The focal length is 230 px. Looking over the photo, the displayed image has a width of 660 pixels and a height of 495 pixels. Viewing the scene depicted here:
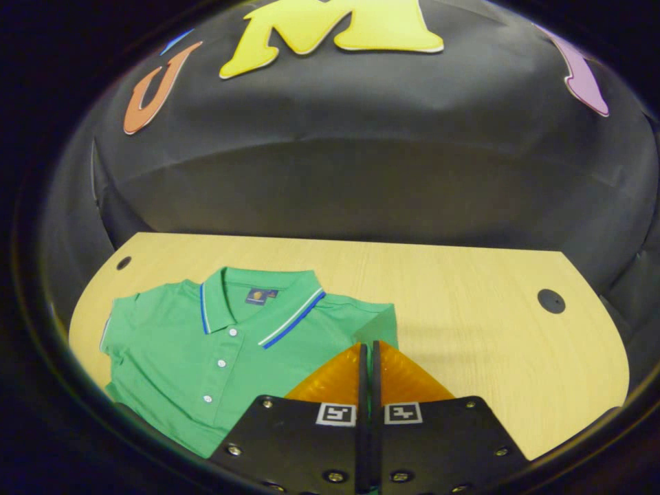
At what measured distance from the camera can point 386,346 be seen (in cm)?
12.5

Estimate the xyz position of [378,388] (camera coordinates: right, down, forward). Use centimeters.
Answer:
(1.9, 7.3, 7.9)

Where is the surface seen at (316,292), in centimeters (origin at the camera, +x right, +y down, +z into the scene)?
(-1.8, 6.4, 27.5)

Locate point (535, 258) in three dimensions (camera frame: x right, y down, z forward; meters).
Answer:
(0.351, 0.020, 0.259)

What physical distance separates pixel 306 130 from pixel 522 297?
0.393m

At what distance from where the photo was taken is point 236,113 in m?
0.263

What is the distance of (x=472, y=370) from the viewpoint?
146 millimetres

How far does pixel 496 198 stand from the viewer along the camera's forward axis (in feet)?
0.849

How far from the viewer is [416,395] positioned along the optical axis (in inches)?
2.76

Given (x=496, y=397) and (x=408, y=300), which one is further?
(x=408, y=300)

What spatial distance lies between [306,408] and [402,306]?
7.57 inches

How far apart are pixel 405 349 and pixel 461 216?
0.242 m

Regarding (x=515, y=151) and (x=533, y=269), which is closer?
(x=515, y=151)

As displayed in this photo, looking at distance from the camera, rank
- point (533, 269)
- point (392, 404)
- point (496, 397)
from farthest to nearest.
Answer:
point (533, 269)
point (496, 397)
point (392, 404)

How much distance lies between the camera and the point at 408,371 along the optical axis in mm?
93

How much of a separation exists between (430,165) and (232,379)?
0.369 m

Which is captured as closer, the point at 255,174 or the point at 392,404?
the point at 392,404

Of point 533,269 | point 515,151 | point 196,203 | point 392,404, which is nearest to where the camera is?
point 392,404

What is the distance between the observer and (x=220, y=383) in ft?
0.504

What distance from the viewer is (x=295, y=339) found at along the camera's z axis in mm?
220

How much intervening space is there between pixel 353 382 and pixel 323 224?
29.6 cm

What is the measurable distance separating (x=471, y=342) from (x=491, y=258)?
181 millimetres

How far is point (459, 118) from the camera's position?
203 millimetres
